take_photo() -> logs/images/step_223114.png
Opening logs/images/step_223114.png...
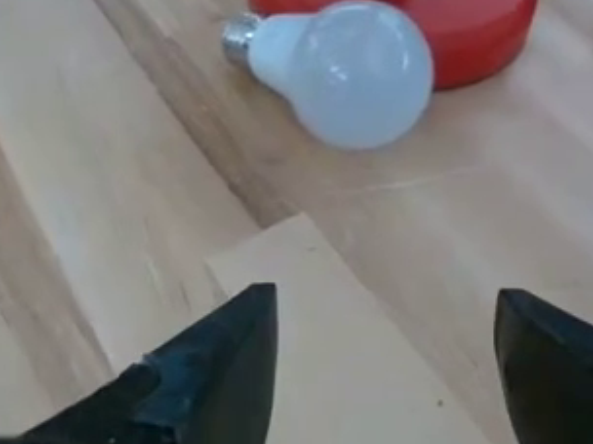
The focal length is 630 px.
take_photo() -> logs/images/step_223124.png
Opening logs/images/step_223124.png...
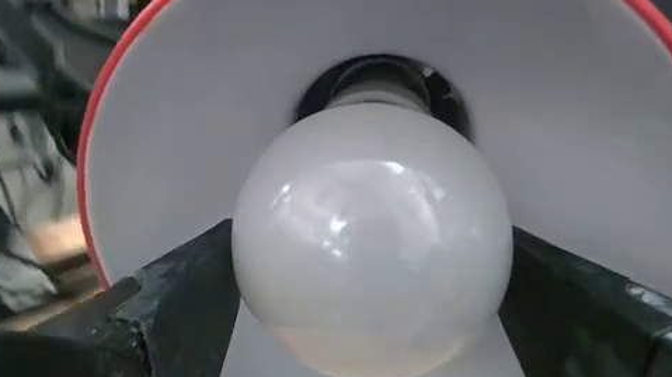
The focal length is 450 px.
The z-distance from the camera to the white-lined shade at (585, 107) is 10.3 cm.
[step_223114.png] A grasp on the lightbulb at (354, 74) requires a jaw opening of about 6.7 cm.
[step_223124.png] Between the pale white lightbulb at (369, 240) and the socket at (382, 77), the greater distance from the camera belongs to the socket.
